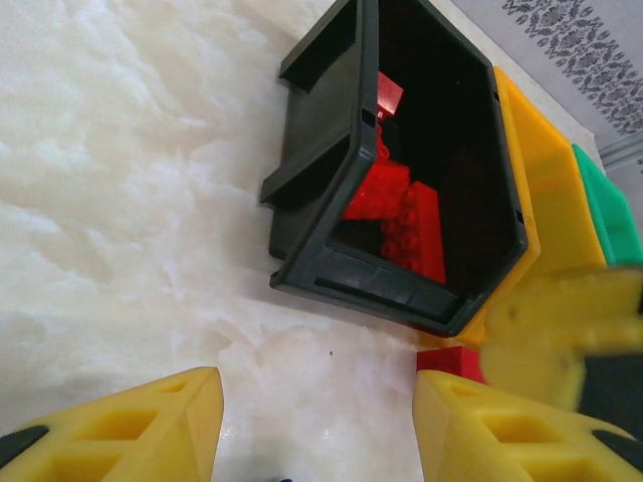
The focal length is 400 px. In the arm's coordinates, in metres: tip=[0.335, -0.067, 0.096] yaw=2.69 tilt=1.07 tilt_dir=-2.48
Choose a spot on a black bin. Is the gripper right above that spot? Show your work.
Black bin: pixel (445, 133)
Spot straight below the gripper: (181, 405)
Error right in the picture ~ 0.134 m
Error up in the picture ~ 0.174 m
Picture right, in the arm's axes = (cos(yaw), sin(yaw)) = (cos(2.69), sin(2.69)) = (-0.900, 0.436)
Picture up, in the arm's axes = (-sin(yaw), cos(yaw)) = (-0.436, -0.900)
Move = error right * picture right + error up * picture up = 0.134 * (-0.900, 0.436) + 0.174 * (-0.436, -0.900) = (-0.196, -0.098) m
Target = tip + move = (0.335, -0.067) + (-0.196, -0.098) = (0.139, -0.165) m
Length of the move = sqrt((-0.196)**2 + (-0.098)**2) = 0.219 m
Lined up (within 0.02 m)? 0.219 >= 0.02, so no
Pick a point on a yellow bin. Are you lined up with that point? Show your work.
Yellow bin: pixel (561, 233)
Spot straight below the gripper: (181, 405)
Error right in the picture ~ 0.254 m
Error up in the picture ~ 0.131 m
Picture right, in the arm's axes = (cos(yaw), sin(yaw)) = (cos(2.69), sin(2.69)) = (-0.900, 0.436)
Picture up, in the arm's axes = (-sin(yaw), cos(yaw)) = (-0.436, -0.900)
Move = error right * picture right + error up * picture up = 0.254 * (-0.900, 0.436) + 0.131 * (-0.436, -0.900) = (-0.286, -0.007) m
Target = tip + move = (0.335, -0.067) + (-0.286, -0.007) = (0.049, -0.074) m
Length of the move = sqrt((-0.286)**2 + (-0.007)**2) = 0.286 m
Lined up (within 0.02 m)? 0.286 >= 0.02, so no
